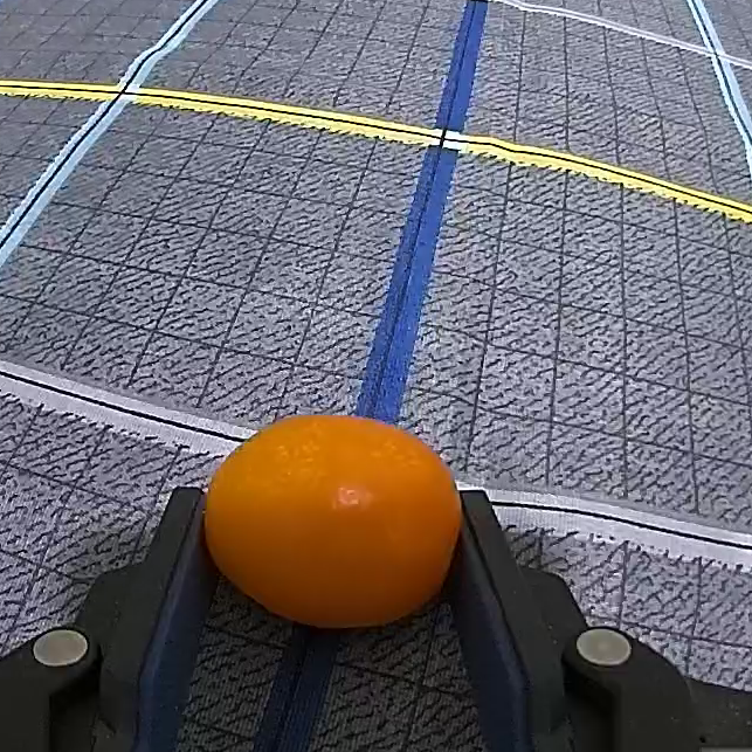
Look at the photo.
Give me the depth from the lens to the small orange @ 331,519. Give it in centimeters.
9.6 cm.
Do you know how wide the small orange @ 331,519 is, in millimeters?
37 mm.
